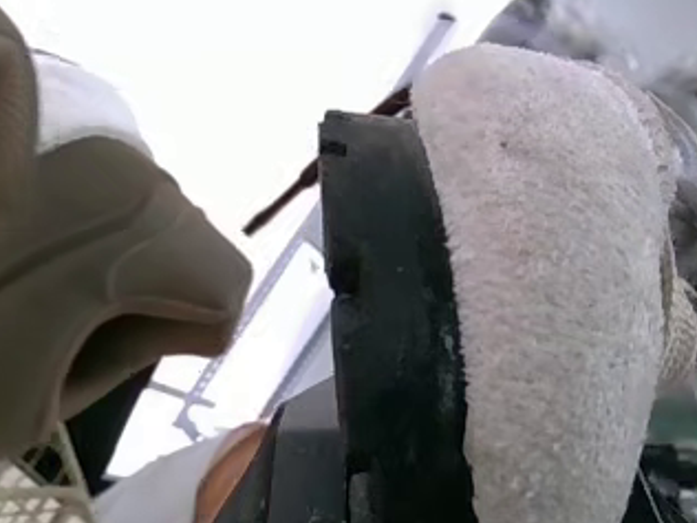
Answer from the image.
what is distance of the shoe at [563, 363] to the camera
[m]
Around 0.062 meters
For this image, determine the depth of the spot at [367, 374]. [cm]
Around 6.4 centimeters
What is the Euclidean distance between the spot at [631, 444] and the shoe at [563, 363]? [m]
Around 0.008 meters
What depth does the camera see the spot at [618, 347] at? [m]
Around 0.063 meters
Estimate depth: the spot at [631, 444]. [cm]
Around 6.3 centimeters
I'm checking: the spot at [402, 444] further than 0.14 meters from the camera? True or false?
False
